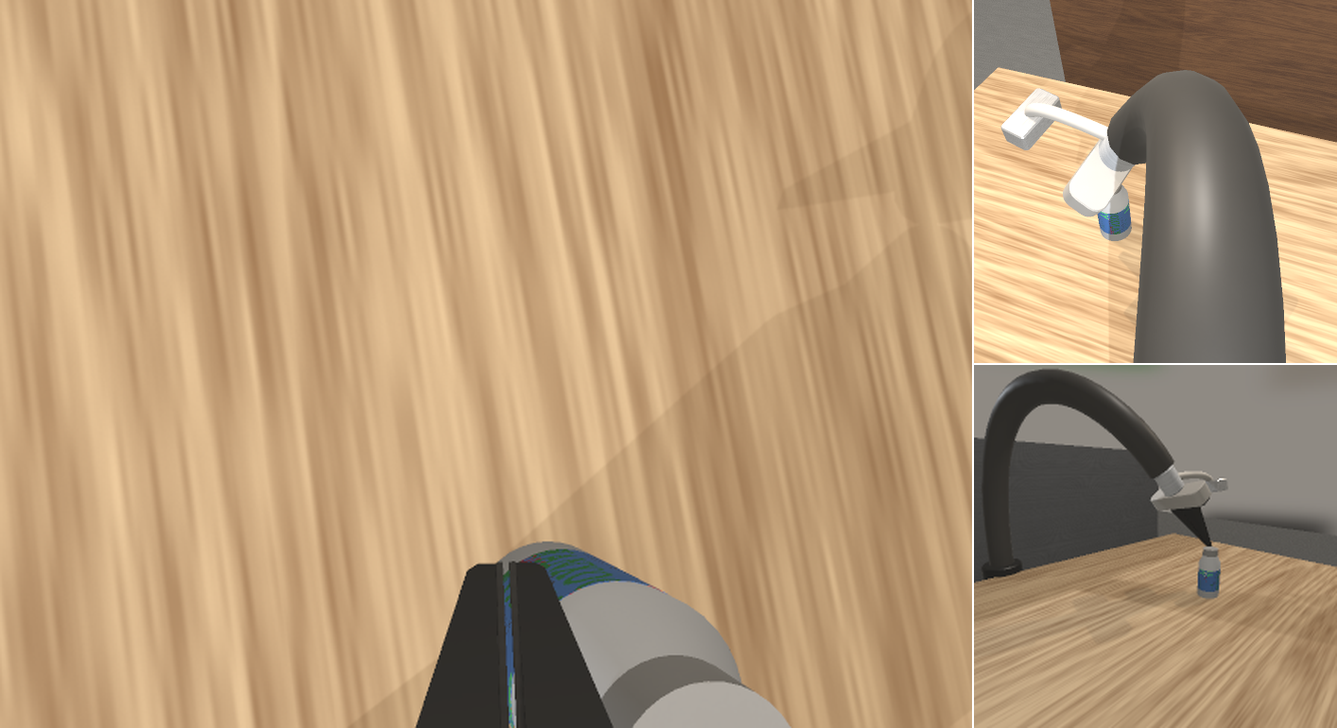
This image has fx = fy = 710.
1. Which sits further from the lens, the spot at pixel column 866, row 16 or the bottle at column 641, row 649?
the spot at pixel column 866, row 16
2. Can you tell how far the spot at pixel column 548, row 196 is from the camera? (Unit: metres)
0.212 meters
3. I want to know how far the spot at pixel column 664, row 478 is from the camera. (Unit: metres)
0.208 meters
4. What depth does the camera see the spot at pixel column 912, row 593 at? (Unit: metres)
0.217 meters
5. I need to know if the spot at pixel column 445, row 380 is closer than 0.41 meters to the camera. Yes or no?
yes
6. How far from the camera would you say the spot at pixel column 813, row 173 is? (Unit: metres)
0.227 meters
7. the depth at the spot at pixel column 845, row 186? (Unit: metres)
0.228 meters
8. Taking depth into account, what's the distance between the spot at pixel column 445, row 380 and the bottle at column 641, row 649? (Unit: metres)
0.100 meters
